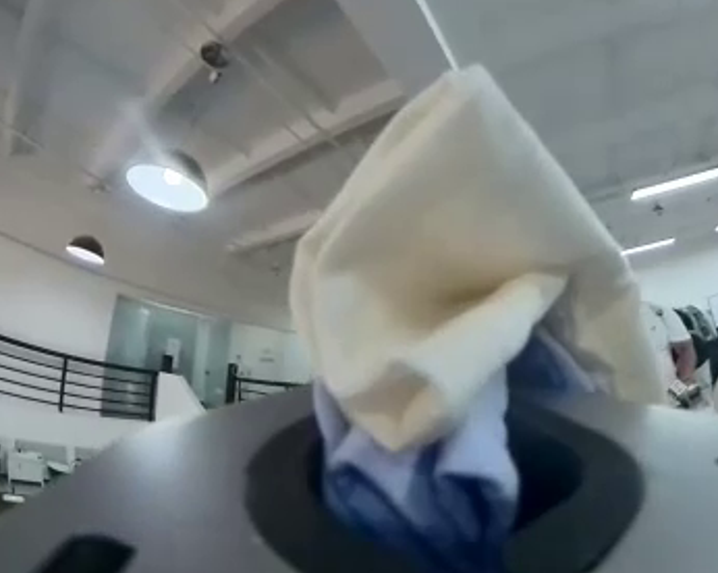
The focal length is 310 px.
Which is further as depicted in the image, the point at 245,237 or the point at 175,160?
the point at 245,237

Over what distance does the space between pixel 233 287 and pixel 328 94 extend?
4472 mm

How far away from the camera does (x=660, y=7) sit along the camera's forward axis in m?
1.10

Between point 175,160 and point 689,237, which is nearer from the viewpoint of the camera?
point 175,160

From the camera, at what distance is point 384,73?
96.87 inches

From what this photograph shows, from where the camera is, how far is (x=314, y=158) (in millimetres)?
3763

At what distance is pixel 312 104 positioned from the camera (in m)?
2.94

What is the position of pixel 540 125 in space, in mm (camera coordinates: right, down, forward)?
(1990, -1760, 2761)

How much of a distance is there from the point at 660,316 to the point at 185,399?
543.3cm

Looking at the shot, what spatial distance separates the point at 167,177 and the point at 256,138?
7.320 ft

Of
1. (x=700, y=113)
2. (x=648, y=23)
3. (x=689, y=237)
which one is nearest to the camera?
(x=648, y=23)

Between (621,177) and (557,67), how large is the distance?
258.4 cm

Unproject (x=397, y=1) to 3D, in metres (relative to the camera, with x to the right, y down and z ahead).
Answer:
(0.061, -0.755, 0.618)

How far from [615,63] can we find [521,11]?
46.62 inches

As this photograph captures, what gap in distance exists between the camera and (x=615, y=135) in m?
2.67

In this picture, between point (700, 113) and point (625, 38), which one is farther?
point (700, 113)

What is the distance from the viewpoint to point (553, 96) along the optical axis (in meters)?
2.34

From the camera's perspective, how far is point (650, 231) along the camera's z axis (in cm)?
418.3

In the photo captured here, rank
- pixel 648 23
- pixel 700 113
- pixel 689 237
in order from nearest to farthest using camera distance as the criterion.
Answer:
pixel 648 23 < pixel 700 113 < pixel 689 237

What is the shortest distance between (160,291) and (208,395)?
2.28 m

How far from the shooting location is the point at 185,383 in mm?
4792

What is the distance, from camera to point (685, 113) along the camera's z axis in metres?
2.02

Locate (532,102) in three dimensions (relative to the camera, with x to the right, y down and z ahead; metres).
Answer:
(1.722, -1.847, 2.470)
